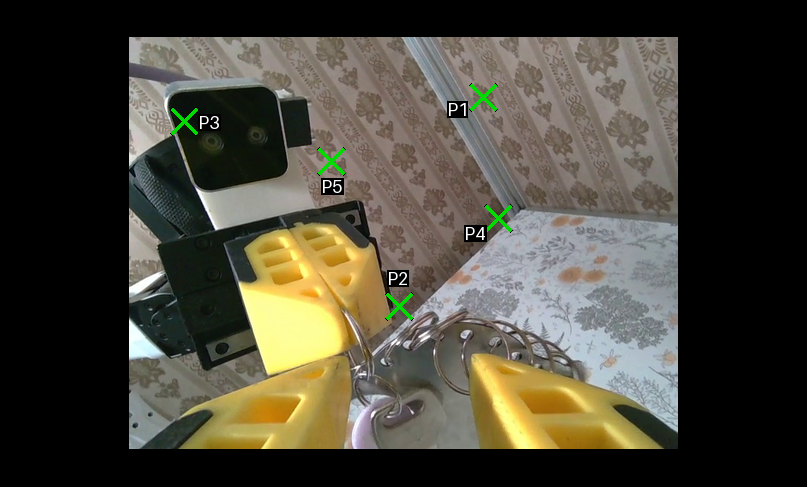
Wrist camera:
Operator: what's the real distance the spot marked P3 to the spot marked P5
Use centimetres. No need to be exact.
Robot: Around 62 cm.
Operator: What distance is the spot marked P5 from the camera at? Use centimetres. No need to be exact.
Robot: 74 cm.
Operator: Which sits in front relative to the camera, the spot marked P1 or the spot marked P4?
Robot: The spot marked P1 is nearer the lens.
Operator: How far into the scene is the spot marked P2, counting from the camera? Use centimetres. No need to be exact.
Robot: Estimated at 85 cm.
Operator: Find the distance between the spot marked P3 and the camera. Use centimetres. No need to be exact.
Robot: Looks like 14 cm.
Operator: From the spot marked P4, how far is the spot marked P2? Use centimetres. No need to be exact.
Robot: The distance is about 36 cm.
